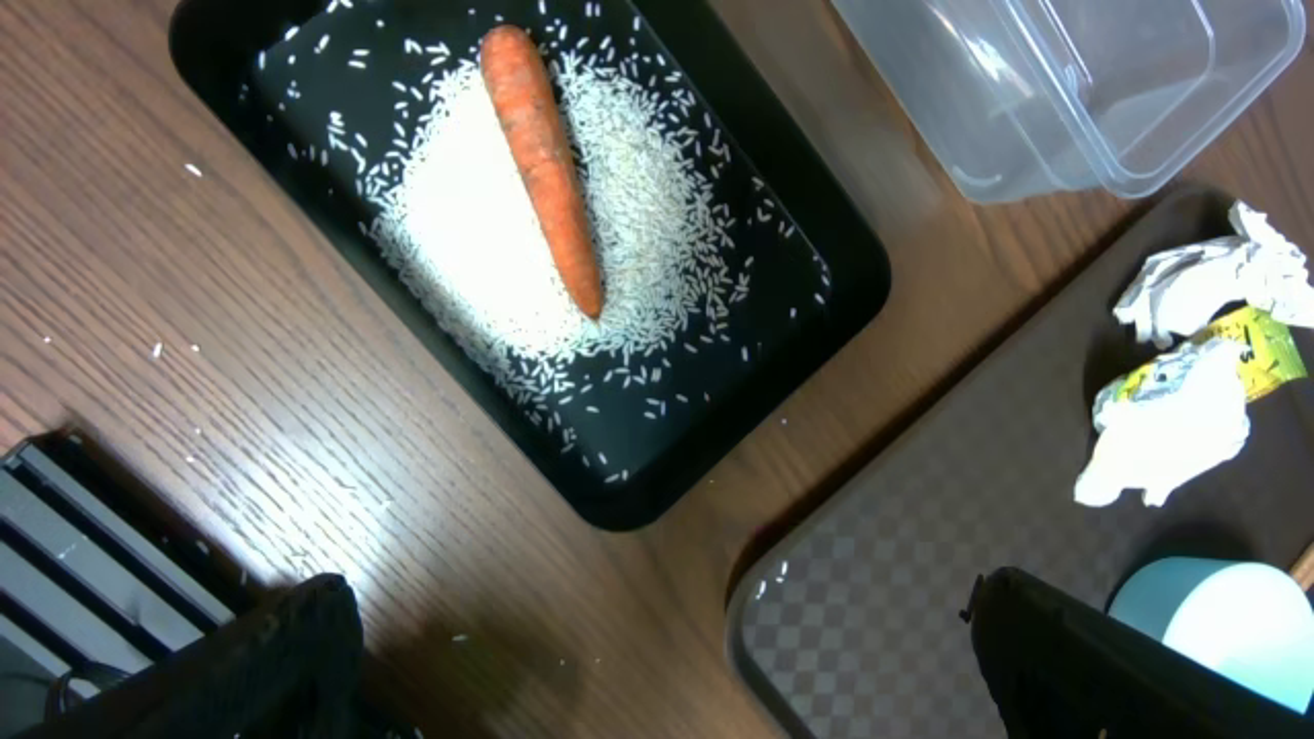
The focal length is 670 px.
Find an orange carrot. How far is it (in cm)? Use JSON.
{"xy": [514, 70], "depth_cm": 28.0}
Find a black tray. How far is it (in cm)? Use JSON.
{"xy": [818, 290], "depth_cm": 34.6}
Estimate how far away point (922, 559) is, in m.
0.37
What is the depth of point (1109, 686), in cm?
6.8
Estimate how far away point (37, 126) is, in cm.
26.3
